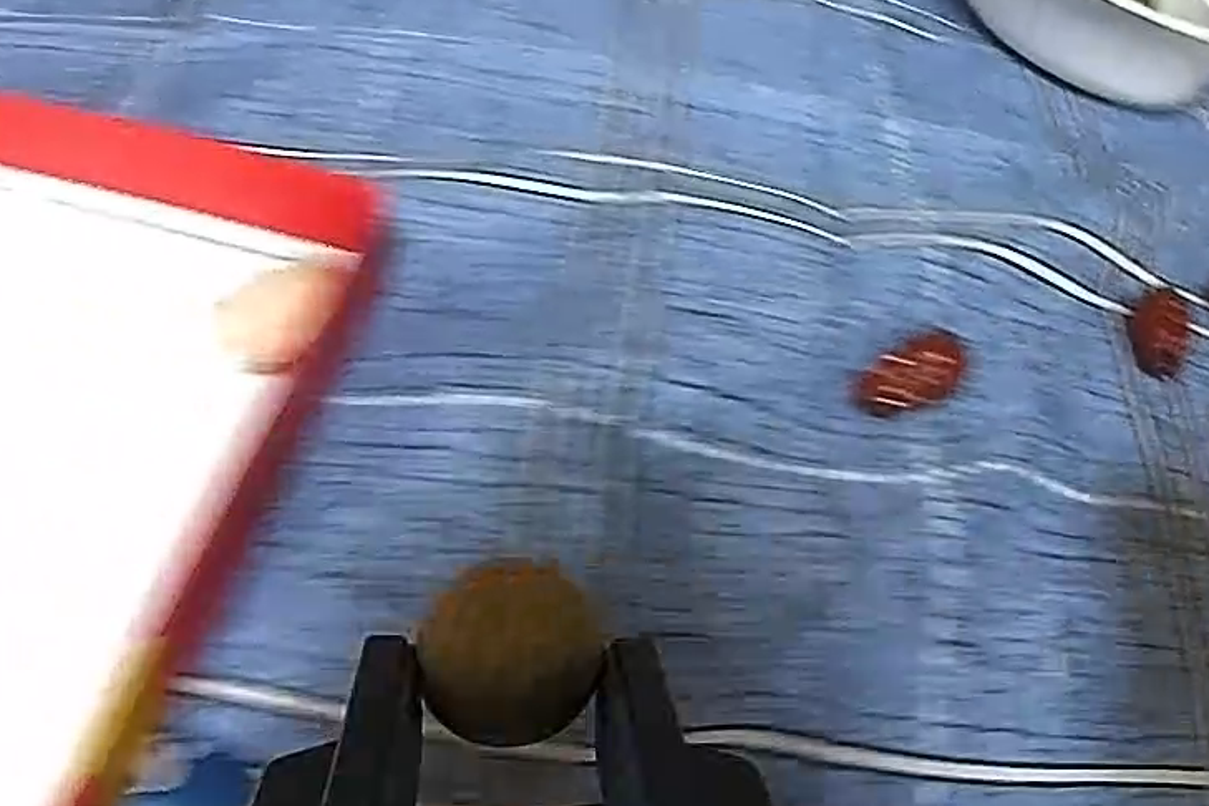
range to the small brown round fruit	11.4 centimeters
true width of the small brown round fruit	2.3 centimeters
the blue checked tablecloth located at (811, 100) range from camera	30.1 centimeters
